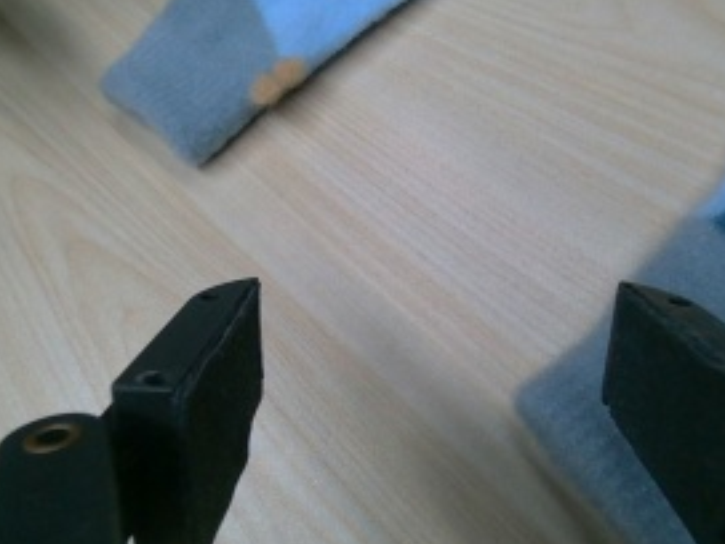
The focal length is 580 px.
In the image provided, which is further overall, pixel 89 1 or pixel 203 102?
pixel 89 1

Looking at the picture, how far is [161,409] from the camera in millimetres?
66

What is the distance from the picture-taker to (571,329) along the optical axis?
0.137 metres

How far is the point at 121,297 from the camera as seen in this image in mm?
175

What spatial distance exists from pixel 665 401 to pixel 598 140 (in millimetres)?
97

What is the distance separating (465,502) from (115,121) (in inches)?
6.81

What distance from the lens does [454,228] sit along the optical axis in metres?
0.156

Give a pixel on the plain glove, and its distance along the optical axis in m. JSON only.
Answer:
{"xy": [259, 36], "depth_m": 0.190}

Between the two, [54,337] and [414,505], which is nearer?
[414,505]

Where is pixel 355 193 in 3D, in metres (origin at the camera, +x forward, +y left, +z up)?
(0.169, 0.002, 0.023)

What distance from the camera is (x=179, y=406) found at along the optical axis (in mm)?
66

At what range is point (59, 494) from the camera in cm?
5.5

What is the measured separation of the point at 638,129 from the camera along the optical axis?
15.5 cm

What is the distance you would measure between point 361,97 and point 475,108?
37mm

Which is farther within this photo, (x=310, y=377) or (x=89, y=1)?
(x=89, y=1)

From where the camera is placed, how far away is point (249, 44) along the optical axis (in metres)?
0.188

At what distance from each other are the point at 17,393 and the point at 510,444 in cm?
13.9

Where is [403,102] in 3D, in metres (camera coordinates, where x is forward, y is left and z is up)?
(0.179, -0.013, 0.052)
